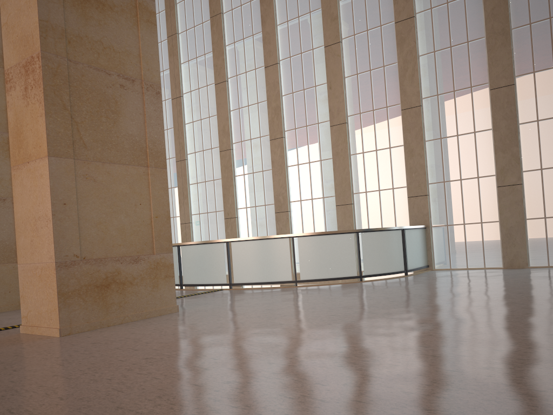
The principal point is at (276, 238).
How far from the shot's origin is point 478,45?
17.5m

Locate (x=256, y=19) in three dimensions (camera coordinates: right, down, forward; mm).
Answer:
(-963, -10694, 23336)

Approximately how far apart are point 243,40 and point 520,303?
63.9ft

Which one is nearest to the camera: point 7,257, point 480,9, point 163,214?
point 163,214

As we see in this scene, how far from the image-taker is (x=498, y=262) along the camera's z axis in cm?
1735

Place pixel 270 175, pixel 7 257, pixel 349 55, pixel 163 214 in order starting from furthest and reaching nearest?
pixel 270 175 → pixel 349 55 → pixel 7 257 → pixel 163 214

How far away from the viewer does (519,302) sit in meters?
9.46

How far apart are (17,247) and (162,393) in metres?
6.73

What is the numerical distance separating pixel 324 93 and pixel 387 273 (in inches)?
365

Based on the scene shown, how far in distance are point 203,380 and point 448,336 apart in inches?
141

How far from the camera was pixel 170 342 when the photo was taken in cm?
789

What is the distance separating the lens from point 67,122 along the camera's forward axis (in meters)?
9.68

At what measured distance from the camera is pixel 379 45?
64.7 feet

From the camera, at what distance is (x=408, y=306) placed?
10.00 m

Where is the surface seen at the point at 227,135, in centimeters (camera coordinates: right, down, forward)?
(-251, -530, 2451)

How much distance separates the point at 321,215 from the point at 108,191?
1257 centimetres

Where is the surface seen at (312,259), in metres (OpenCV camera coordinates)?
(1.21, 0.67, 15.92)

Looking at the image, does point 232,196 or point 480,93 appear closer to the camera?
point 480,93

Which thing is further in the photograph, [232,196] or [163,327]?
[232,196]

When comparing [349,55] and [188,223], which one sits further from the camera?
[188,223]

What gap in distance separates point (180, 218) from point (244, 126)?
646cm

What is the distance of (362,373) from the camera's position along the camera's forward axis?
17.5 feet

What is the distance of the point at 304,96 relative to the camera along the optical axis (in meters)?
21.9
